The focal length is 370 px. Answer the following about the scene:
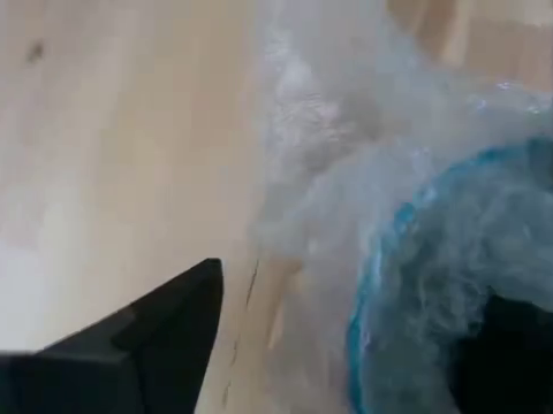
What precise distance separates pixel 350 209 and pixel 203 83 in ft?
0.32

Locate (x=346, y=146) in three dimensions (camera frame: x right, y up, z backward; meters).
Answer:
(0.035, 0.030, -0.184)

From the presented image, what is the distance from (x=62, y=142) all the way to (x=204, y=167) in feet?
0.23

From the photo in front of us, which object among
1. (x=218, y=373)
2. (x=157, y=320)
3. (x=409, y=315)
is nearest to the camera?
(x=157, y=320)

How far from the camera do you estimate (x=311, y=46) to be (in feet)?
0.63

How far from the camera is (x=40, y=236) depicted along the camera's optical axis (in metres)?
0.18

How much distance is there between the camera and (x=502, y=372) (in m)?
0.07

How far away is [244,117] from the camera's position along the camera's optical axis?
186mm

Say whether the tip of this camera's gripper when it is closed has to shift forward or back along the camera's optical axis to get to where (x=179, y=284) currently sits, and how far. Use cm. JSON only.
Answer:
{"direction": "back", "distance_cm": 2.3}

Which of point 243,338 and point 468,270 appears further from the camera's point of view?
point 243,338

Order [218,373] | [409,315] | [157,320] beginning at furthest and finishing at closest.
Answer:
1. [218,373]
2. [409,315]
3. [157,320]

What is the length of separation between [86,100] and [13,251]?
8.0 cm

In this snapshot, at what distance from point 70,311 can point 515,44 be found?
0.842 feet

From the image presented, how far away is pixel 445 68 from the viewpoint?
18.9 cm

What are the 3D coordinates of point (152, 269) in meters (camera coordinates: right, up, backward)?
(-0.057, -0.029, -0.174)

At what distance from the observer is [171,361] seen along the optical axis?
71mm

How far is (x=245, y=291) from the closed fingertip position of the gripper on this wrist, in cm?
7.1

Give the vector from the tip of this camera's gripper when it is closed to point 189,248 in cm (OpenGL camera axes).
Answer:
(-5.4, 0.1, -6.6)

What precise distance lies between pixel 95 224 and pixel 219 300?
0.340ft

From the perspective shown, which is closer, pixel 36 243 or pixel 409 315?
pixel 409 315

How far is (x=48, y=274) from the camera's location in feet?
0.57

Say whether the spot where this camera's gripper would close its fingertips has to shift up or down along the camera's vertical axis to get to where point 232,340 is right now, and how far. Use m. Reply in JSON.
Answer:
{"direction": "down", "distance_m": 0.040}

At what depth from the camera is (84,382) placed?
1.79 inches

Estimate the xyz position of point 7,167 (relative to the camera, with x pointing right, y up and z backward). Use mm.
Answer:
(-130, 19, -183)

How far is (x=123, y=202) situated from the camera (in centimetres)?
17.9

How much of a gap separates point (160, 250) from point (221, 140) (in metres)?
0.06

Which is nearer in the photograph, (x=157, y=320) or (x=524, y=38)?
(x=157, y=320)
